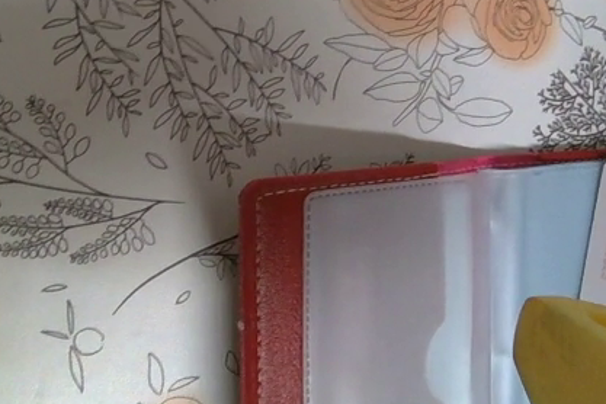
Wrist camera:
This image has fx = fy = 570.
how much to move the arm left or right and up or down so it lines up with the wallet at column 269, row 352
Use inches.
0.3 to the right; 1.5 down
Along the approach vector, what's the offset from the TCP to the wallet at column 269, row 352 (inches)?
1.1
